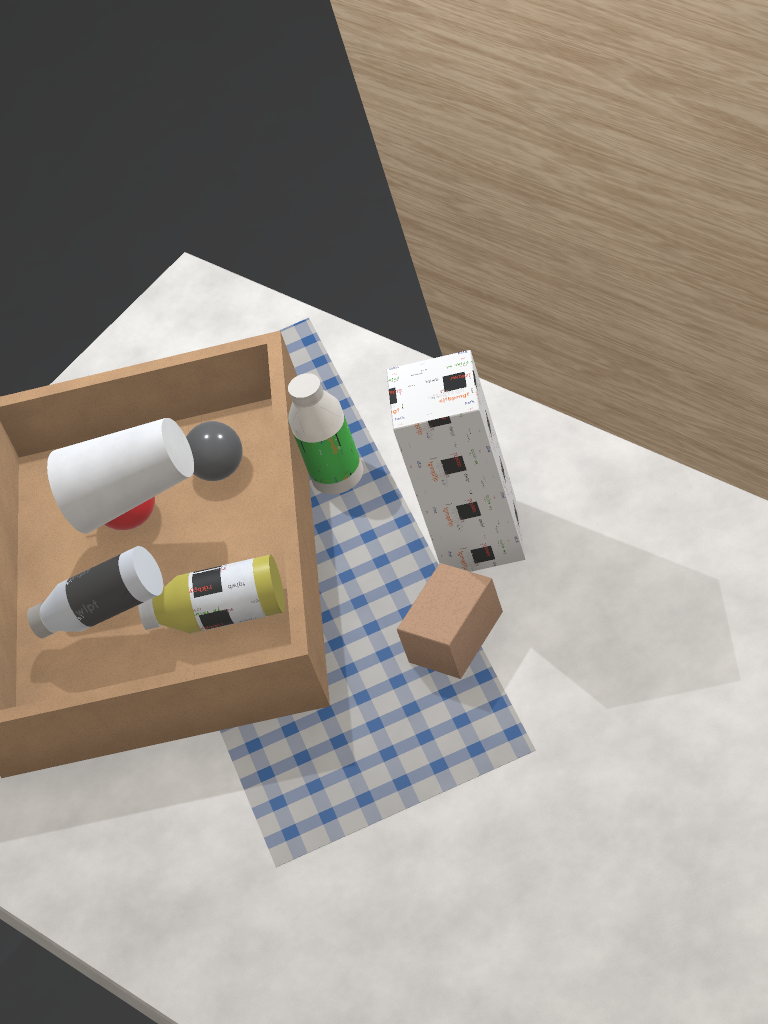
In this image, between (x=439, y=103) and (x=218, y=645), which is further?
(x=439, y=103)

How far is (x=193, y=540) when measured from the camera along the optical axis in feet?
7.95

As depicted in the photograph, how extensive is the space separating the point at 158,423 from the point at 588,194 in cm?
60.3

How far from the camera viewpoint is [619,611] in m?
2.25

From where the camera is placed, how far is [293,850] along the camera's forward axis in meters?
2.17

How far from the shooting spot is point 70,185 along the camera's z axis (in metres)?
4.17

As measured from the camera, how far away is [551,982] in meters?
2.03

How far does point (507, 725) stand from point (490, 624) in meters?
0.11

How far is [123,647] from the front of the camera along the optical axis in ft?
7.74

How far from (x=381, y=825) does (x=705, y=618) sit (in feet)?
1.08

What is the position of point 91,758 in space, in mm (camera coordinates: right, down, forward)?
(-257, 217, 2286)

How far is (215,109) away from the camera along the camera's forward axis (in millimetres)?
4204

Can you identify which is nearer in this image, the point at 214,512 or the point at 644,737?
the point at 644,737

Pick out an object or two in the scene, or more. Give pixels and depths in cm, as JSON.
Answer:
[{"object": "box", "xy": [450, 620], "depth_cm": 222.8}]

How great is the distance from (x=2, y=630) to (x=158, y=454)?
21.8cm

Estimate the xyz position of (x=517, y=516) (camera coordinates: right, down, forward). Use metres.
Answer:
(0.120, 0.004, 2.336)

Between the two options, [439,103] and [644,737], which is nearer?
[644,737]

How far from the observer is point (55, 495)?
2338 mm
